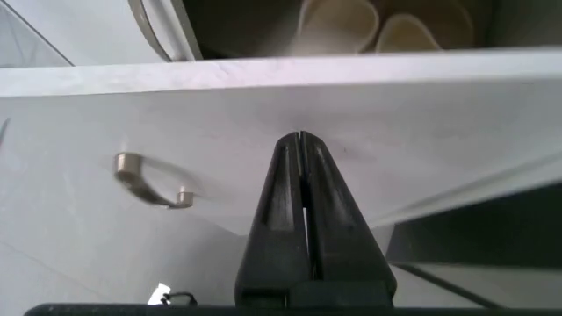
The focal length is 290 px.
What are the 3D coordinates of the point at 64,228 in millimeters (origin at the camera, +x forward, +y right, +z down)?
(961, -726, 248)

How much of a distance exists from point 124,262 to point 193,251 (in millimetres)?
229

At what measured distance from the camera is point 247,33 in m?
0.37

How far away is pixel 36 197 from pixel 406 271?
128.6 cm

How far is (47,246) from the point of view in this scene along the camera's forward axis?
94.6 centimetres

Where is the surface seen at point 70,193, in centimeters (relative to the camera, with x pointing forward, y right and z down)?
(99.3, -72.8, 13.2)

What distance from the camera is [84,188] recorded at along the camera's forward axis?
3.270ft

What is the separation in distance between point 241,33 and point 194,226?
75.3cm

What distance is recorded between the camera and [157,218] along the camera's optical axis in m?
0.97

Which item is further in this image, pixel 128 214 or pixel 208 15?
pixel 128 214

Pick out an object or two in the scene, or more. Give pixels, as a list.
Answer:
- metal handle (146, 190)

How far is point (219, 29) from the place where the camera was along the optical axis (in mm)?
367

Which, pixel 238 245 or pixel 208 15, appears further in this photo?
pixel 238 245

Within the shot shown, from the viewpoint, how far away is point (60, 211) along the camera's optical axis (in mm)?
978

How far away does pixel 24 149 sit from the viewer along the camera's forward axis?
104.2cm

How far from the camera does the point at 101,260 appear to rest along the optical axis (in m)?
0.93

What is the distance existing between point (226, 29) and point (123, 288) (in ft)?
2.97
